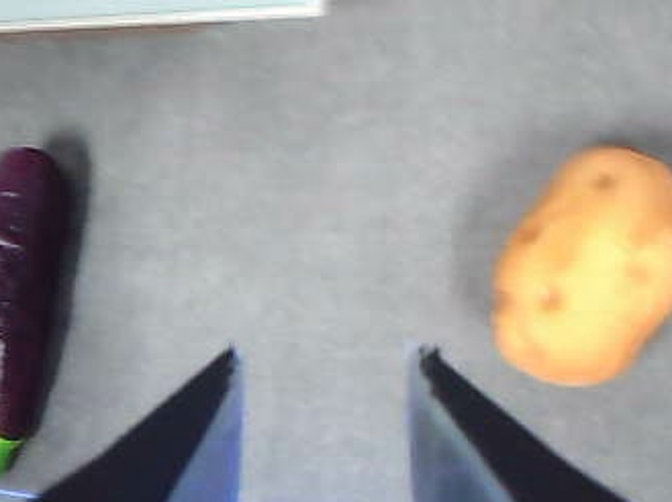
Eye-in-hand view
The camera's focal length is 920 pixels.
**Which direction and how far sideways to align the fingertips with the potato seen at 597,264 (millimetres)?**
Right: 93 millimeters.

**how far in front of the tool tip is the potato seen at 597,264, along the approach
Measure in millimetres.**
180 millimeters.

